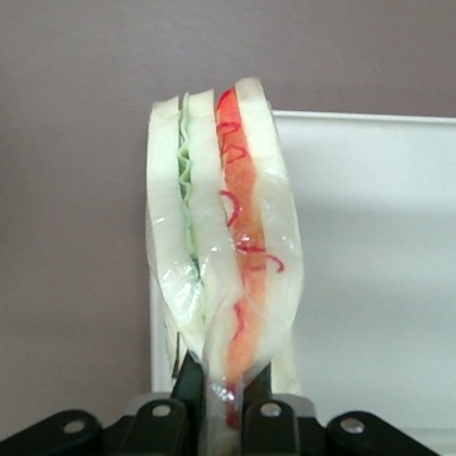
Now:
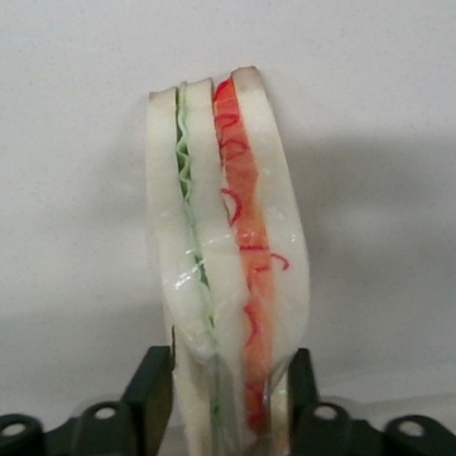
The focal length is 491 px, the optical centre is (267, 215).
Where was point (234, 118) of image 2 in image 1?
moved
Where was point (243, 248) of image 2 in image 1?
moved
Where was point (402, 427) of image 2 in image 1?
on the gripper
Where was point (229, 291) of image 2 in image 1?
moved
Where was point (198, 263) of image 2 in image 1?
moved
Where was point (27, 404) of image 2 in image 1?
hidden
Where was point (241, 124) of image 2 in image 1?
moved
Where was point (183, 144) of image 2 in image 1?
moved
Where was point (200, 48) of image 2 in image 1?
[401, 207]
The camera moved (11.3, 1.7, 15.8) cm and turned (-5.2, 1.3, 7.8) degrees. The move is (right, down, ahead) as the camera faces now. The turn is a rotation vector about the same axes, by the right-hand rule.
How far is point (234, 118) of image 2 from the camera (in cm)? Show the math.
In image 1: it moved, so can't triangulate
Depth ≈ 18.8 cm
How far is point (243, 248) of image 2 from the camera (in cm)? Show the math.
In image 1: it moved, so can't triangulate
Depth ≈ 15.7 cm
